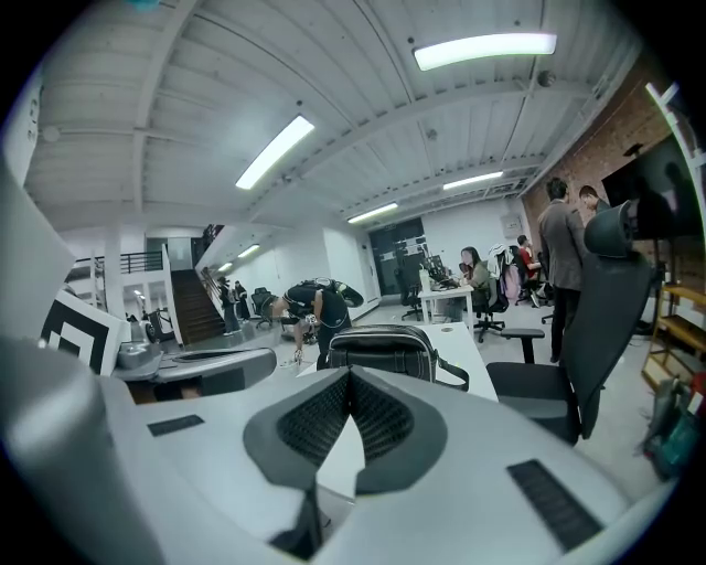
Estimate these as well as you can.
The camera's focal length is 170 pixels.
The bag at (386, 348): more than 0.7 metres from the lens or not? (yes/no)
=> no
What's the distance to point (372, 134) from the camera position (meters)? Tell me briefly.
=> That's 1.50 metres.
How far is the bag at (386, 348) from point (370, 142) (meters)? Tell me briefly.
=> That's roughly 2.61 metres.
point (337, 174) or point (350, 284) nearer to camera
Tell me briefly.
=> point (337, 174)
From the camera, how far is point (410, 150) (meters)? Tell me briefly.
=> I'd say 2.08 metres.
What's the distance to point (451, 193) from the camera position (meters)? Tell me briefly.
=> 3.34 metres or so.
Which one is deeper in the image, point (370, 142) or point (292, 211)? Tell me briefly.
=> Point (292, 211), it's more distant.
